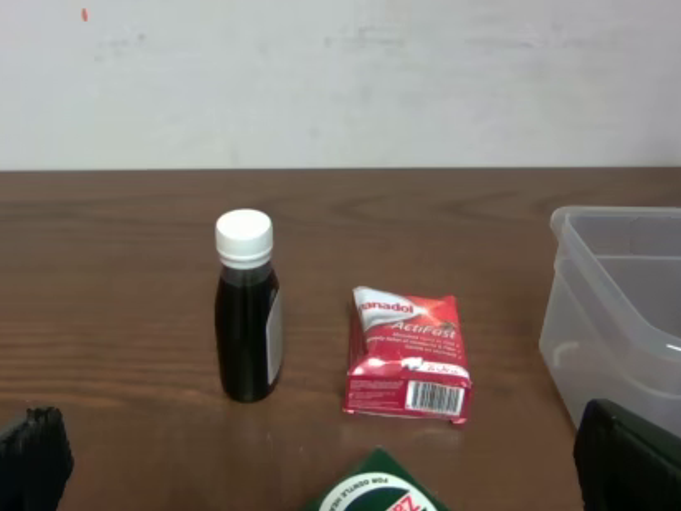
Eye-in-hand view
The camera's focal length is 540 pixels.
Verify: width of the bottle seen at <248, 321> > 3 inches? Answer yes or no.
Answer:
no
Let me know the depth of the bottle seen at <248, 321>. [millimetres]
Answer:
around 290 millimetres
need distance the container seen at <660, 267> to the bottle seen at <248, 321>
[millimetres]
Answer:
around 238 millimetres
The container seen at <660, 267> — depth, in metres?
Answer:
around 0.308 metres
